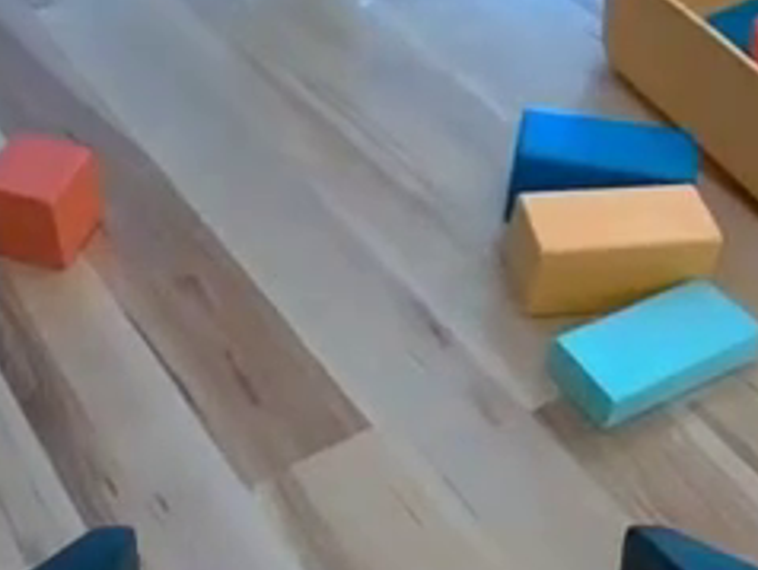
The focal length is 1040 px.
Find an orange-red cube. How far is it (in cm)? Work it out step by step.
Location: (39, 179)
Edge pixels: (36, 138), (36, 262)
Span in pixels = 262 - 138 = 124 px
Actual span ≈ 4.1 cm
Depth = focal length · actual span / span in pixels = 1040 · 4.1 / 124 = 34.4 cm
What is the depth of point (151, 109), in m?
0.415
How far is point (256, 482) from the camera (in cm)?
29.5
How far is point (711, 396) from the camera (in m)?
0.321
